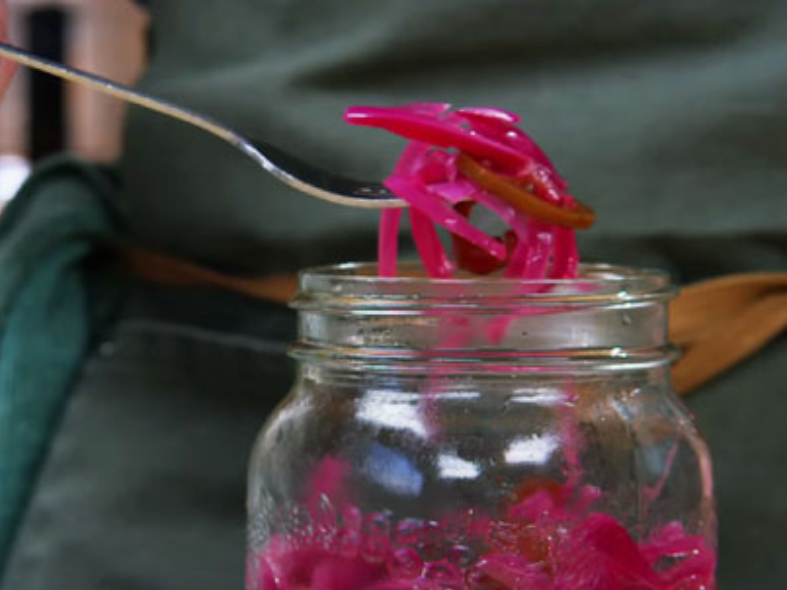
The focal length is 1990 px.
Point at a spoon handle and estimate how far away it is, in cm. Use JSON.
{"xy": [100, 84], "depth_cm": 38.6}
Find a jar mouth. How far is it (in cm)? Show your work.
Location: (483, 319)
Opposite edges: (299, 319), (666, 323)
Size in the image = sqrt((666 - 299)^2 + (323 - 319)^2) = 367 px
Real size: about 6.9 cm
Distance = focal length * real size / size in the image = 1990 * 6.9 / 367 = 37.4 cm
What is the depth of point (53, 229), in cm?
52.1
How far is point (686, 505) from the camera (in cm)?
39.0
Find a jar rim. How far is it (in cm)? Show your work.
Location: (475, 290)
Opposite edges: (299, 286), (674, 290)
Size in the image = sqrt((674 - 299)^2 + (290 - 286)^2) = 375 px
Real size: about 7.0 cm
Distance = focal length * real size / size in the image = 1990 * 7.0 / 375 = 37.1 cm
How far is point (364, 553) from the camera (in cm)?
37.2
